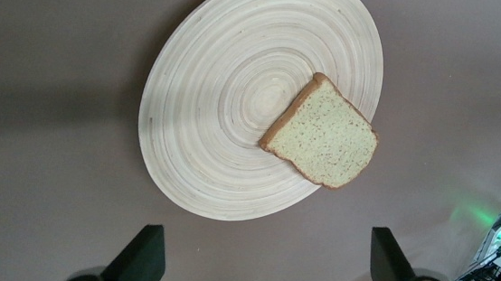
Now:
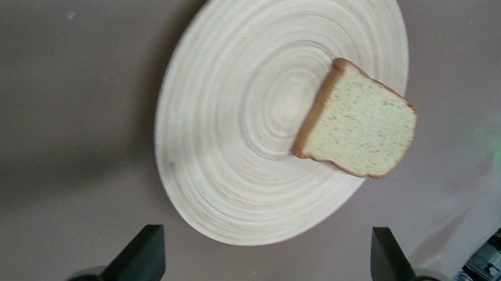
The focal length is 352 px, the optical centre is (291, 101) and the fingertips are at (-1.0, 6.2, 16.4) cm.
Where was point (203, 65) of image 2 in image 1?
[200, 44]
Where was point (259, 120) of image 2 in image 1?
[236, 107]
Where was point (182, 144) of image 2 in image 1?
[164, 105]
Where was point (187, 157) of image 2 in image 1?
[165, 119]
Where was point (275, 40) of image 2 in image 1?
[266, 41]
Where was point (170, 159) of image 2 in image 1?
[151, 115]
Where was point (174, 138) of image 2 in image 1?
[159, 98]
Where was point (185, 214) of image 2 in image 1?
[150, 167]
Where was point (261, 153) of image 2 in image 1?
[231, 136]
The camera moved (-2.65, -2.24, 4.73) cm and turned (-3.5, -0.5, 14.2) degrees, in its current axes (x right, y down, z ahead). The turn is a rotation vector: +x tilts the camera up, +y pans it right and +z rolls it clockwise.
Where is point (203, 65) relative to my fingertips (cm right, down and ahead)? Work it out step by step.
In image 1: (200, 44)
Lens distortion: small
With the camera's turn undone = (200, 44) rotated by (3.5, 0.5, -14.2) degrees = (188, 46)
Disparity in y = 46 − 65 = -19 px
Pixels from centre = 46 − 101 = -55 px
Depth = (focal length × move down − pixels from centre × move ahead) ÷ disparity = (352 × (-2.24) − (-55) × 4.73) ÷ (-19) = (-788.48 − (-260.15)) ÷ (-19) = -528.33 ÷ (-19) = 27.8 cm
Right of the camera = (x − centre x) × depth ÷ focal length = (203 − 291) × 27.8 ÷ 352 = -7.0 cm
Down from the camera = (y − centre y) × depth ÷ focal length = (65 − 101) × 27.8 ÷ 352 = -2.8 cm
From the fingertips = (right, down, depth) − fingertips = (-7.0, -2.8, 27.8) − (-1.0, 6.2, 16.4) = (-6.0, -9.0, 11.4) cm
Between the fingers? no
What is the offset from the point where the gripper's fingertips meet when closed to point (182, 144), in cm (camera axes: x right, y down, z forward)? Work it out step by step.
In image 1: (164, 105)
Lens distortion: small
With the camera's turn undone = (164, 105) rotated by (3.5, 0.5, -14.2) degrees = (170, 114)
Disparity in y = 114 − 144 = -30 px
Pixels from centre = 114 − 101 = 13 px
Depth = (focal length × move down − pixels from centre × move ahead) ÷ disparity = (352 × (-2.24) − 13 × 4.73) ÷ (-30) = (-788.48 − 61.49) ÷ (-30) = -849.97 ÷ (-30) = 28.3 cm
Right of the camera = (x − centre x) × depth ÷ focal length = (182 − 291) × 28.3 ÷ 352 = -8.8 cm
Down from the camera = (y − centre y) × depth ÷ focal length = (144 − 101) × 28.3 ÷ 352 = 3.5 cm
From the fingertips = (right, down, depth) − fingertips = (-8.8, 3.5, 28.3) − (-1.0, 6.2, 16.4) = (-7.8, -2.7, 11.9) cm
Between the fingers? no
